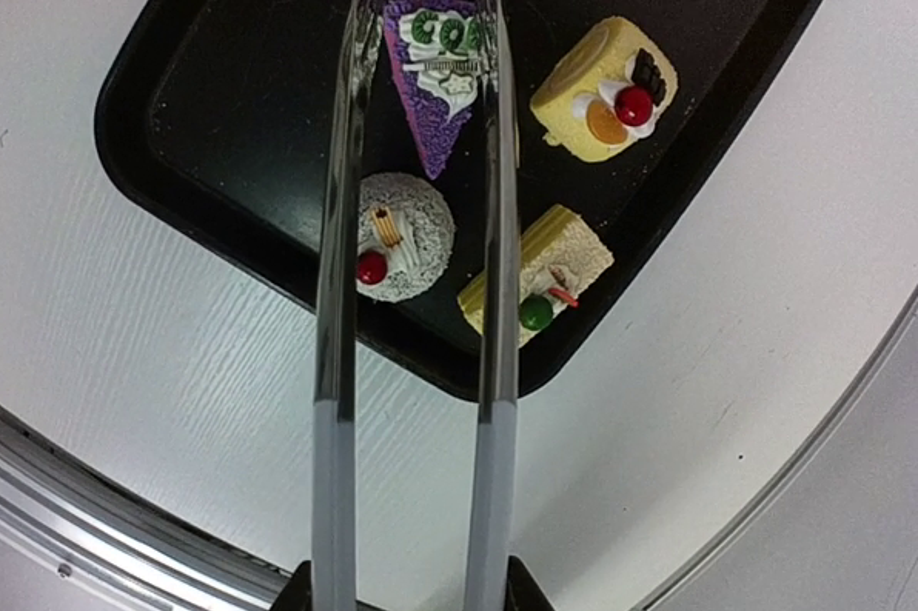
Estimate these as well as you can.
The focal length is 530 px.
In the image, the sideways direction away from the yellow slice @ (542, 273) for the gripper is left.
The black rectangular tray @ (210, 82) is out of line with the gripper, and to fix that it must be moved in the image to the right.
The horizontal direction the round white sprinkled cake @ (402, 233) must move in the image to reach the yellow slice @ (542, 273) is right.
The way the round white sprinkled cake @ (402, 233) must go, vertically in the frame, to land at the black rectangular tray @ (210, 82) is up.
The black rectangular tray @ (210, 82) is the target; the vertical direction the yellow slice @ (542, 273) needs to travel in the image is up.
